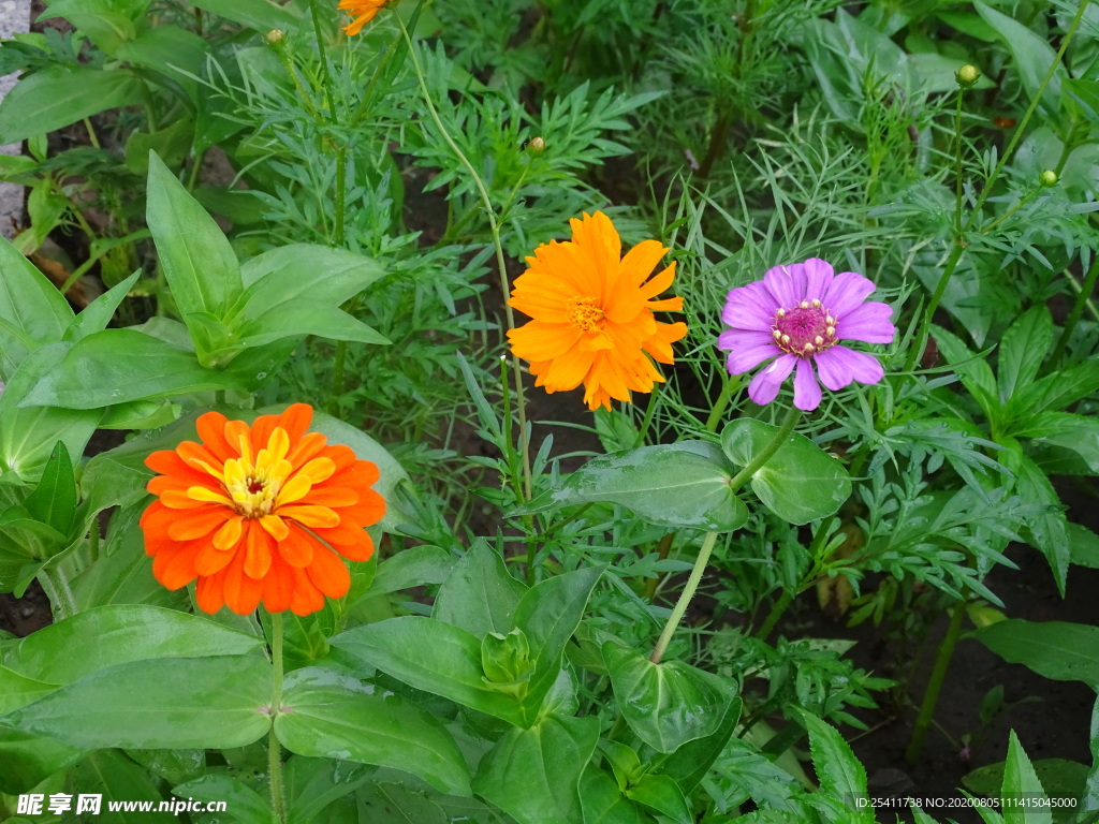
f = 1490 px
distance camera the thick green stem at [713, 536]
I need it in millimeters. 435 millimetres from the camera.
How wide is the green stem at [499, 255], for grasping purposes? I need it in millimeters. It measures about 2 millimetres.
